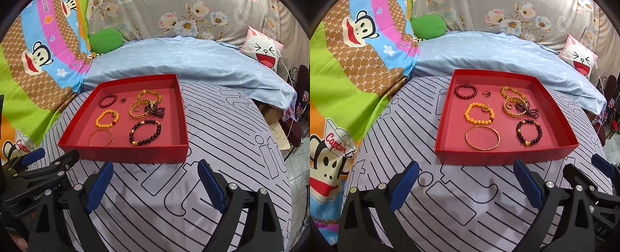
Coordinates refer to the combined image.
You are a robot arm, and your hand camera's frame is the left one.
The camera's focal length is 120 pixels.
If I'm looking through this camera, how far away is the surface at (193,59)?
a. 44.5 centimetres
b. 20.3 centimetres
a
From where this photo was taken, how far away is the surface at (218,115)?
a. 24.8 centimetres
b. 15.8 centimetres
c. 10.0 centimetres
a
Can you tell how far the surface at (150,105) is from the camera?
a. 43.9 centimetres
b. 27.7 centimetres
b
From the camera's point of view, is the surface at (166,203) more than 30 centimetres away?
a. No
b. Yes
a
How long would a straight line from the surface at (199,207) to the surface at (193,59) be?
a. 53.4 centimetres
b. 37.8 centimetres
a
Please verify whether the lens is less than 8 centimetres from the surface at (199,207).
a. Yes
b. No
b
